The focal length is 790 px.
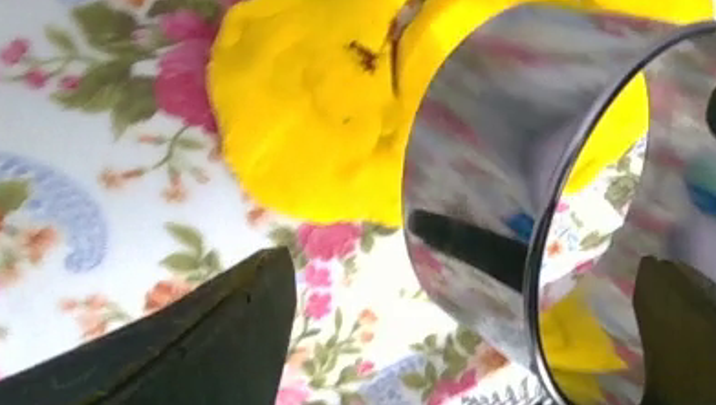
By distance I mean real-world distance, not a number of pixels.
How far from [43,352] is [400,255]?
0.102 meters

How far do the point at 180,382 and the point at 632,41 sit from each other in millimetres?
78

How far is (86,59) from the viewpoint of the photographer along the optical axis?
0.192 metres

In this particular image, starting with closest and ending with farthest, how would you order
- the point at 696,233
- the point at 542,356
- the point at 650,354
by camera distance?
the point at 542,356, the point at 650,354, the point at 696,233

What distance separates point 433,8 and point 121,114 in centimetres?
8.0

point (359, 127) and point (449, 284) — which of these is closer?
point (449, 284)

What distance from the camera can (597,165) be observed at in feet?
0.790

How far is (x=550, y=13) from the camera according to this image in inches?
5.11

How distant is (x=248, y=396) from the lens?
126mm

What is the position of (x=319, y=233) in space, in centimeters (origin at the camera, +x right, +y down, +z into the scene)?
(-1.0, 0.9, 23.1)

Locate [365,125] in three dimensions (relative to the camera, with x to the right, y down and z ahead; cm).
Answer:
(0.3, -2.0, 20.8)

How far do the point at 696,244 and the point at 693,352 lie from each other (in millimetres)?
61

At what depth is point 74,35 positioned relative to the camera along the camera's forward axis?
0.618 feet

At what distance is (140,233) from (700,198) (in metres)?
0.142

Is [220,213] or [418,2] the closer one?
[418,2]

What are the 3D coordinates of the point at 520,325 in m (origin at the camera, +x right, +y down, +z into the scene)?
(0.024, 0.018, 0.115)

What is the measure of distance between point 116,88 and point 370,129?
6.2 cm

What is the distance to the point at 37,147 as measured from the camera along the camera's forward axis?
0.656 feet

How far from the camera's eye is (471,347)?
26.4 cm

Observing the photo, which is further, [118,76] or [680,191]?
[118,76]

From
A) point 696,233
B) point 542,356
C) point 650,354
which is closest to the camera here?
point 542,356

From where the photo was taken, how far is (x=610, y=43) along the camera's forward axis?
115mm

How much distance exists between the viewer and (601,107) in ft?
0.348
